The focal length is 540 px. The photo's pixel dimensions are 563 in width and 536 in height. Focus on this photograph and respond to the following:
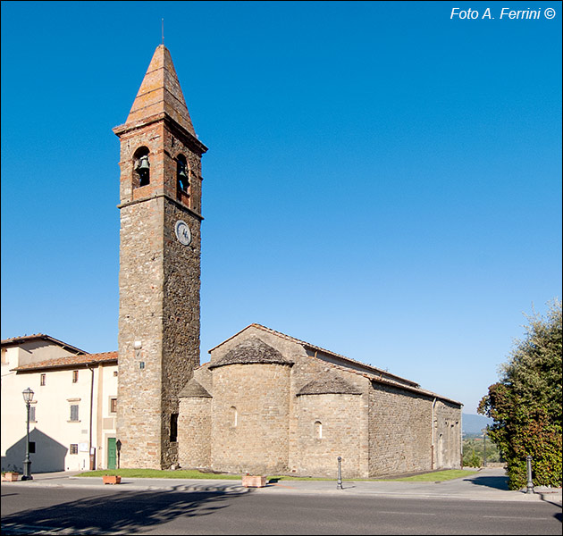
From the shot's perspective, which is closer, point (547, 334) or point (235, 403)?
point (547, 334)

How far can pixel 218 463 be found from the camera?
89.1ft

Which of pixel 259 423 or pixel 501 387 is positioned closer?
pixel 501 387

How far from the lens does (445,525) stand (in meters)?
11.7

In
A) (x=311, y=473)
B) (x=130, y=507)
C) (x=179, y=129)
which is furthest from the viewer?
(x=179, y=129)

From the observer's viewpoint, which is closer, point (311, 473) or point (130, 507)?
point (130, 507)

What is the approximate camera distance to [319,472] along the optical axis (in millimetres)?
25688

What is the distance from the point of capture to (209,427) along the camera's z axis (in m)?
29.2

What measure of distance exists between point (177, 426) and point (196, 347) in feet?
15.4

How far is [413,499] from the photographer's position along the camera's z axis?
646 inches

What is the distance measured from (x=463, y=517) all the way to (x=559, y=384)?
825cm

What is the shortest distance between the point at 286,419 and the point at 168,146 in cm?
1635

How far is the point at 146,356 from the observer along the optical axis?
29.0m

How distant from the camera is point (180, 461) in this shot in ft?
93.6

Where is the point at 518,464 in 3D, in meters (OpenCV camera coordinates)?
(8.21, 6.79, 18.80)

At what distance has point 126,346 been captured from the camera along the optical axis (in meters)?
29.8

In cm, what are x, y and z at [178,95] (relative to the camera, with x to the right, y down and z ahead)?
(-643, -1077, 3384)

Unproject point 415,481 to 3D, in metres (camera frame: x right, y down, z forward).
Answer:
(5.63, 9.03, 22.91)

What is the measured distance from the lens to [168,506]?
621 inches

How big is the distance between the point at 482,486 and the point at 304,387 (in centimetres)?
926

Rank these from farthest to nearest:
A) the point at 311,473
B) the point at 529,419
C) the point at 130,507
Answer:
the point at 311,473 > the point at 529,419 > the point at 130,507

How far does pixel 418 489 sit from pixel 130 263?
63.2 ft

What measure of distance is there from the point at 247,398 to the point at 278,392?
1.60 m
